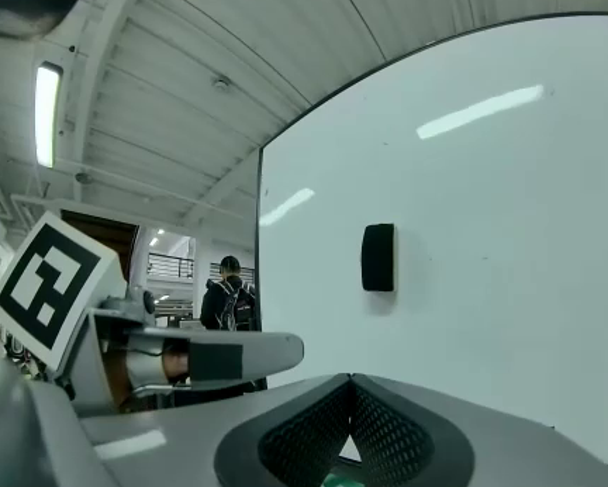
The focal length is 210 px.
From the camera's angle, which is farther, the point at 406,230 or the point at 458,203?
the point at 406,230

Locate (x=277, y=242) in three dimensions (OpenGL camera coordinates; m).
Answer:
(-0.063, 0.002, -0.526)

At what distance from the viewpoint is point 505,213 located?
0.678ft

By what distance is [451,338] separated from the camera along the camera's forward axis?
22.1 centimetres

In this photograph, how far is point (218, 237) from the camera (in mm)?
3756

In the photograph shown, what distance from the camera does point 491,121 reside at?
9.38 inches

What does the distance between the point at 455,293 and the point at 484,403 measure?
16.2 centimetres

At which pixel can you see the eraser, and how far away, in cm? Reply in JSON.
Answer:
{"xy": [376, 259], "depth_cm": 31.5}

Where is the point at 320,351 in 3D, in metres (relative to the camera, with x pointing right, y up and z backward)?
(0.024, -0.204, -0.372)

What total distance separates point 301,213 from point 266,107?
72.38 inches

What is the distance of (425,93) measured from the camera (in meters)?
0.33

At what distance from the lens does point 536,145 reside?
0.18m

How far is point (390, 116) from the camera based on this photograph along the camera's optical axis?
0.38m

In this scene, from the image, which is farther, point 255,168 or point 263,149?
point 255,168

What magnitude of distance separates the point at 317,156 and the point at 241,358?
47.6 cm

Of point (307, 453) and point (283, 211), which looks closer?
point (307, 453)

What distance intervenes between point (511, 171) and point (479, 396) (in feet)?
1.06

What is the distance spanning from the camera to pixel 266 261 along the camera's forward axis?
542 millimetres
